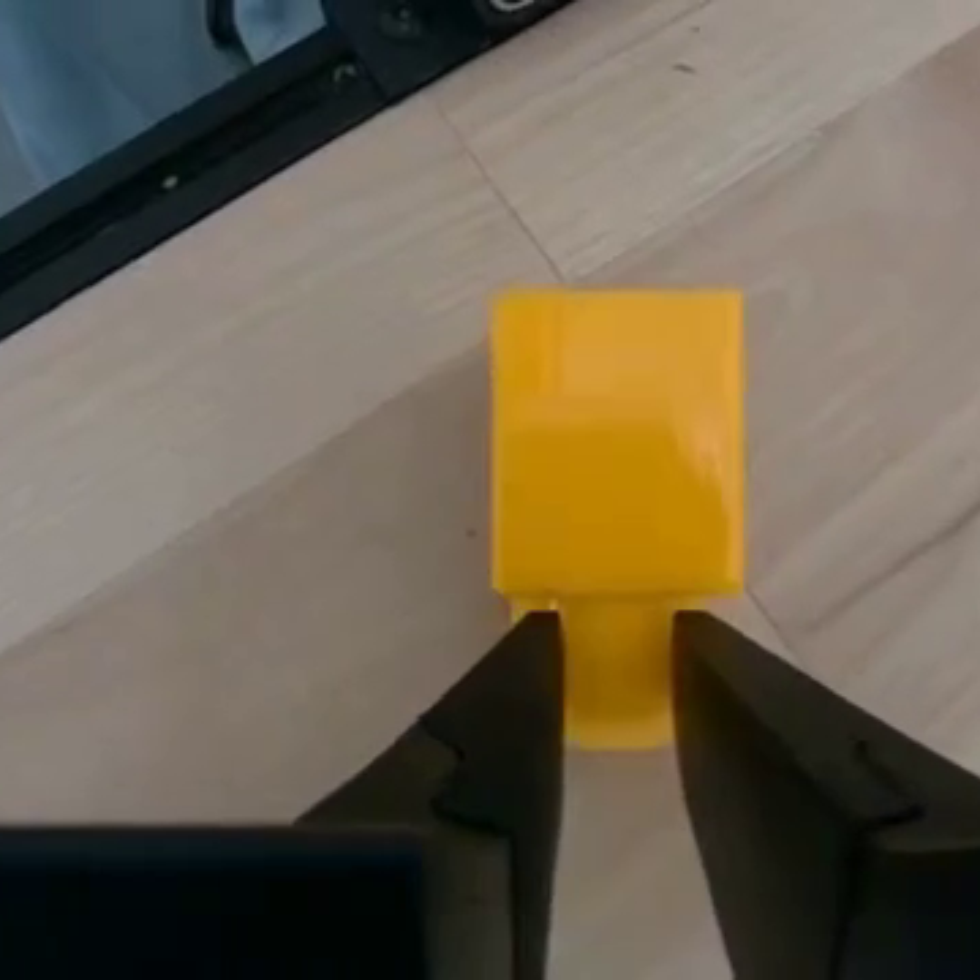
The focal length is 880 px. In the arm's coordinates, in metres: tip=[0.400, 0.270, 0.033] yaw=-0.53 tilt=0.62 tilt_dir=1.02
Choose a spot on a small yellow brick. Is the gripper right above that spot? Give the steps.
Small yellow brick: pixel (613, 447)
Where the gripper would land: (614, 645)
Gap right in the image ≈ -0.001 m
Gap up in the image ≈ 0.020 m
Image right, in the arm's axes = (cos(yaw), sin(yaw)) = (cos(-0.53), sin(-0.53)) = (0.863, -0.506)
Image up, in the arm's axes = (-sin(yaw), cos(yaw)) = (0.506, 0.863)
Move = gap right × image right + gap up × image up = -0.001 × (0.863, -0.506) + 0.020 × (0.506, 0.863) = (0.009, 0.018) m
Target = tip + move = (0.400, 0.270) + (0.009, 0.018) = (0.409, 0.288) m
Length of the move = √(0.009² + 0.018²) = 0.02012 m
Lined up (within 0.02 m)? 0.02012 ≥ 0.02, so no
